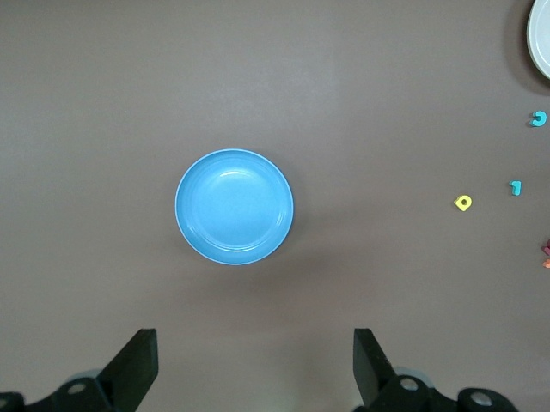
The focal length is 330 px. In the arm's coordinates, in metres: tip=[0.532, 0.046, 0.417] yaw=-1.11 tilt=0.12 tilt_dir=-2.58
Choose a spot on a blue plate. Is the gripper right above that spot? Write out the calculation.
Blue plate: pixel (234, 195)
Spot straight below the gripper: (268, 195)
Offset right in the image ≈ -0.059 m
Offset up in the image ≈ 0.002 m
Image right, in the arm's axes = (cos(yaw), sin(yaw)) = (cos(-1.11), sin(-1.11)) = (0.445, -0.896)
Image up, in the arm's axes = (-sin(yaw), cos(yaw)) = (0.896, 0.445)
Move = offset right × image right + offset up × image up = -0.059 × (0.445, -0.896) + 0.002 × (0.896, 0.445) = (-0.024, 0.054) m
Goal = tip + move = (0.532, 0.046) + (-0.024, 0.054) = (0.508, 0.100) m
Length of the move = √((-0.024)² + 0.054²) = 0.059 m
Lined up (within 0.02 m)? 0.059 ≥ 0.02, so no
